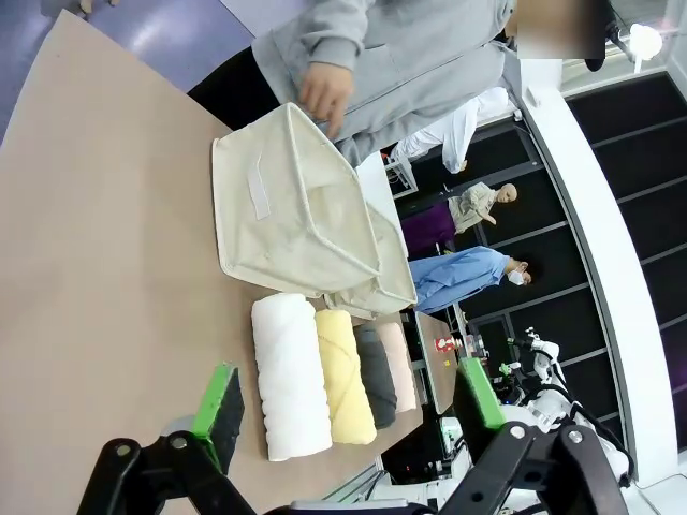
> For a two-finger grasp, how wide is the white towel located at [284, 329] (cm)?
Around 8.3 centimeters.
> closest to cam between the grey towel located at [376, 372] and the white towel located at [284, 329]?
The white towel.
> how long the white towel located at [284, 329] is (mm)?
Around 204 millimeters.
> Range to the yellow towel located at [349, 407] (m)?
Around 0.572 meters.
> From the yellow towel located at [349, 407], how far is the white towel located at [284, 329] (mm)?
Around 186 millimeters.
